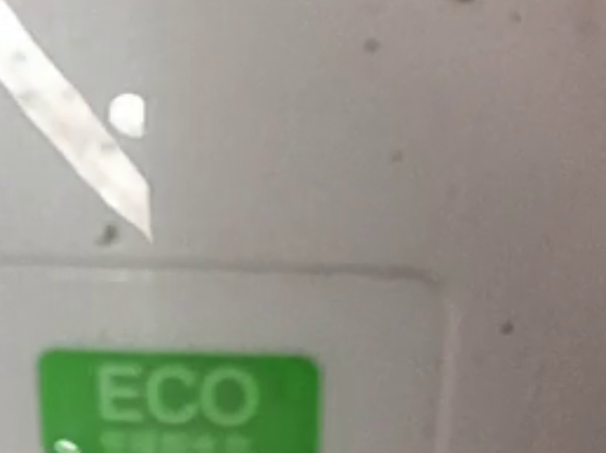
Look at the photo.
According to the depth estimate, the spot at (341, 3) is 4.9cm from the camera.
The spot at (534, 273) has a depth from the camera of 5.1cm.
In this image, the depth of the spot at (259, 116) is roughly 5.0cm.
